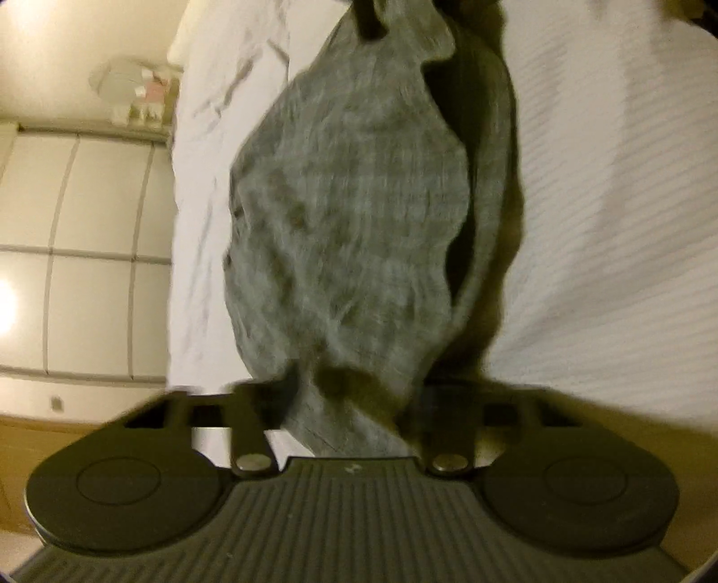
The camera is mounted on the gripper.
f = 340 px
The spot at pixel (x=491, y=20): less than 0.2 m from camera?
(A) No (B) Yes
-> B
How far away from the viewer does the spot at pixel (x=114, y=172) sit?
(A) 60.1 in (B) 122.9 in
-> A
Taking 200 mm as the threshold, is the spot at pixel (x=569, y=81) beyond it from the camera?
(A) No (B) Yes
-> A
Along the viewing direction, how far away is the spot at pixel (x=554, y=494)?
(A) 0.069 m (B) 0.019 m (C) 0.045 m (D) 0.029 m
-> C
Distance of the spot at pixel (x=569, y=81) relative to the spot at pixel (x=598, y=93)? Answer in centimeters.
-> 1.2 cm
